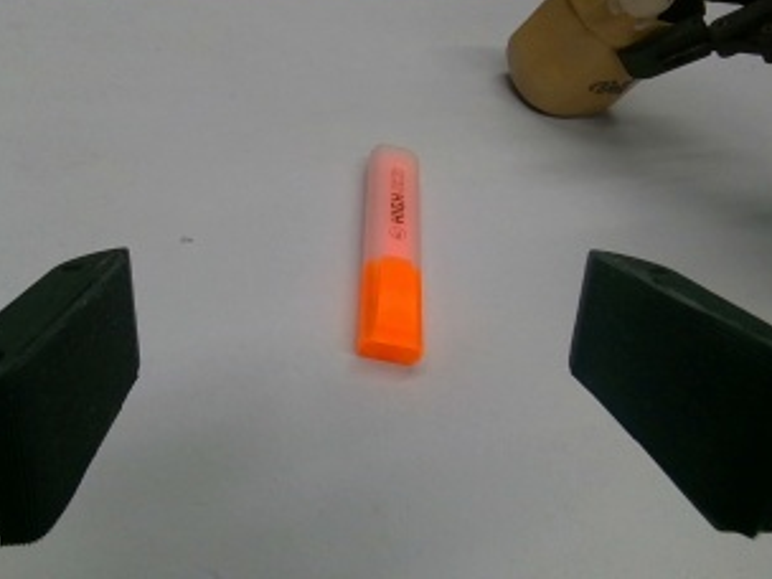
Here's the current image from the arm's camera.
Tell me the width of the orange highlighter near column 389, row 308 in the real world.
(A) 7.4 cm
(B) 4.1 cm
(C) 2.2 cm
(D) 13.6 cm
(C)
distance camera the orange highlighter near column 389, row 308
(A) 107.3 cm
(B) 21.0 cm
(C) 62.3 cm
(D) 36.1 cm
(B)
